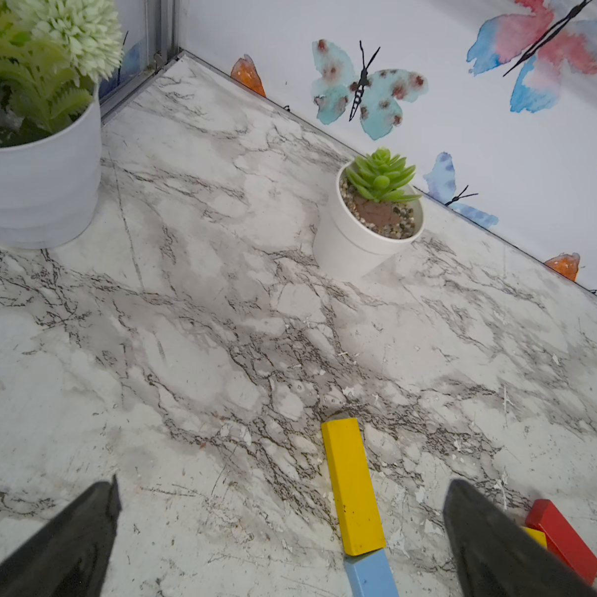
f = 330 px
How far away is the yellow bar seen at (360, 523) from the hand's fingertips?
205 mm, roughly.
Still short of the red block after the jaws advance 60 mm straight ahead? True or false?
true
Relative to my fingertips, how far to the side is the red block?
Something like 247 mm right.
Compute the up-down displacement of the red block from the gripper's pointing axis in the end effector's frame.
211 mm down in the wrist view.
